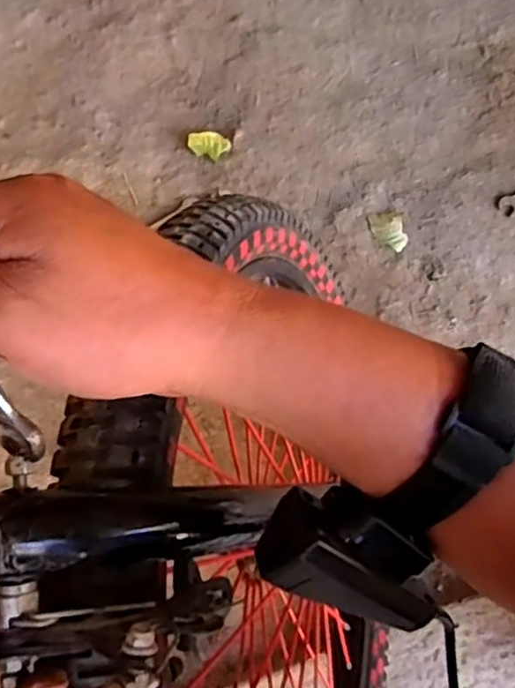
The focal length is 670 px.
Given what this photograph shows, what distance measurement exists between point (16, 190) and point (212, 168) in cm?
65.5

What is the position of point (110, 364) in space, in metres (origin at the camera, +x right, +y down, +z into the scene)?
(-0.045, 0.006, 0.212)

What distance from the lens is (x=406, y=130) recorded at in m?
0.85

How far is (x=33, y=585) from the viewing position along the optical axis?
0.26m

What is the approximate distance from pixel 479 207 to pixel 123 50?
1.676 feet

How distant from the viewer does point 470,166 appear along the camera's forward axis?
2.701 feet

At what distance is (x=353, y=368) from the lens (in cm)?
22.3

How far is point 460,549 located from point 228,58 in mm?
788

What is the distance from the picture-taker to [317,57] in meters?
0.85

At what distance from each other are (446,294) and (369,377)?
599mm

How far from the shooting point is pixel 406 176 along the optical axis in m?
0.83

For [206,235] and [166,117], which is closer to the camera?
[206,235]

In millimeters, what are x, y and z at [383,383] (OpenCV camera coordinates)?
(42, 13, 224)

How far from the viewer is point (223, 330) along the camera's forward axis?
0.22 metres

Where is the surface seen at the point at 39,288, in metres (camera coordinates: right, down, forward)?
(-0.064, -0.017, 0.203)

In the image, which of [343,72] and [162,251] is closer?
[162,251]

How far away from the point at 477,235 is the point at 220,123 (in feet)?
1.16

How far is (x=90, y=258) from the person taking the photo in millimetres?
207

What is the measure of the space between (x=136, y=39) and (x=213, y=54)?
10.6cm

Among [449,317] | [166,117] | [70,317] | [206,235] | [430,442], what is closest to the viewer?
[70,317]

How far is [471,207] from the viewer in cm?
80.5

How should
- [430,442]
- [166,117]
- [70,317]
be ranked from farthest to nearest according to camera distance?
1. [166,117]
2. [430,442]
3. [70,317]

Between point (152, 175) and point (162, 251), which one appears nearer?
point (162, 251)
